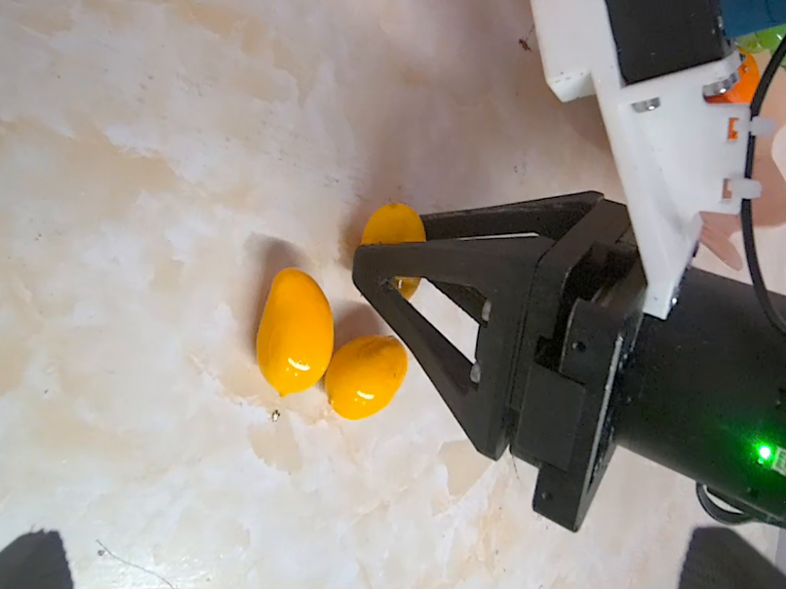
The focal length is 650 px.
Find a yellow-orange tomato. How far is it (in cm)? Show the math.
Pixel: (297, 318)
Endpoints: (258, 330), (332, 334)
Apparent span = sqrt((332 - 258)^2 + (334 - 330)^2) = 74 px
True span: about 2.5 cm
Depth = focal length * true span / apparent span = 650 * 2.5 / 74 = 22.0 cm
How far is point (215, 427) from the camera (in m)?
0.215
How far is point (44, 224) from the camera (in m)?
0.176
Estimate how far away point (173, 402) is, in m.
0.205
